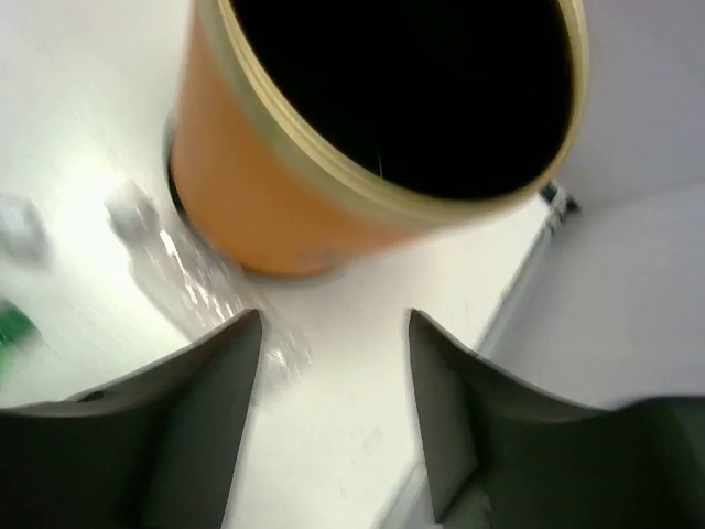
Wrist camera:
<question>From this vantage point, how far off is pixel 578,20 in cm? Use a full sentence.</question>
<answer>The range from the camera to pixel 578,20 is 25.7 centimeters.</answer>
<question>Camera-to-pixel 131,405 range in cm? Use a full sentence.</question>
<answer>Looking through the camera, pixel 131,405 is about 6.7 centimeters away.</answer>
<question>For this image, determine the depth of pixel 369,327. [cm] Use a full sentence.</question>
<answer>The distance between the camera and pixel 369,327 comes out to 46.6 centimeters.</answer>
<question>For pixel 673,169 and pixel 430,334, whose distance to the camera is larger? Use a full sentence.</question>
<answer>Comparing how far pixel 673,169 and pixel 430,334 are from the camera, the farther is pixel 673,169.</answer>
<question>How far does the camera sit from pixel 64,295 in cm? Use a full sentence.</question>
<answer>The distance between the lens and pixel 64,295 is 35.1 centimeters.</answer>
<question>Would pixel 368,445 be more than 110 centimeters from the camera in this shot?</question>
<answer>No</answer>
